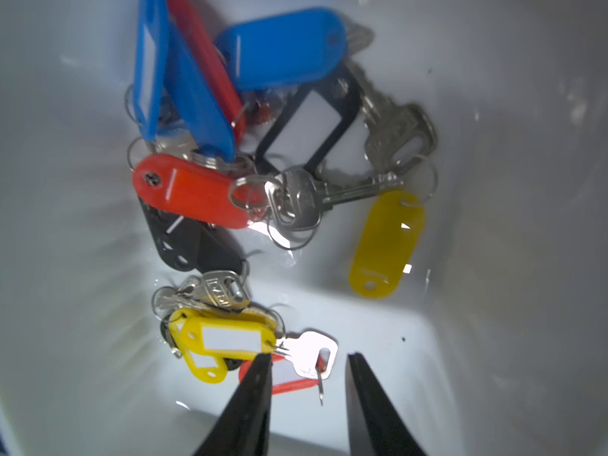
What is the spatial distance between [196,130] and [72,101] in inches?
1.51

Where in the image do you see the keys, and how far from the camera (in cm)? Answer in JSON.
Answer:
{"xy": [241, 189], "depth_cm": 10.0}

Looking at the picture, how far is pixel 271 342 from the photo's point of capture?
5.20 inches

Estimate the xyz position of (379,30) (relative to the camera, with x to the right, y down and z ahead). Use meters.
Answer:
(0.025, -0.062, 0.085)

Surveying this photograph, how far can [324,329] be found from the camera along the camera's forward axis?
0.432 ft

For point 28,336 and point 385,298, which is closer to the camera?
point 28,336

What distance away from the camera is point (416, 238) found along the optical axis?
0.106 meters

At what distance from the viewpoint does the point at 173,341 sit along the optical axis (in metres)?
0.138

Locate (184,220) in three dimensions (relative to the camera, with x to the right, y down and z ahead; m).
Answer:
(-0.052, -0.003, 0.108)

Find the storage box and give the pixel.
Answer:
(517, 198)

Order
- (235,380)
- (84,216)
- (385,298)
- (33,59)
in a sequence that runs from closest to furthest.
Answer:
(33,59) < (84,216) < (385,298) < (235,380)

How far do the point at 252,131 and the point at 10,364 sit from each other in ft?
0.347

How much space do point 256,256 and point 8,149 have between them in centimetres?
8.6

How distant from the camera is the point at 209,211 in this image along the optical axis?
0.335 feet

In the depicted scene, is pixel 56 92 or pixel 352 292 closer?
pixel 56 92

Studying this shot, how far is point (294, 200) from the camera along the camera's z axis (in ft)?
0.339

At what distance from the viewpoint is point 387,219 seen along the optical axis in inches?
4.12

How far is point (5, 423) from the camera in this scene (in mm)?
81

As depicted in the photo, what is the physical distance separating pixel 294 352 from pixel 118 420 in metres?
0.095
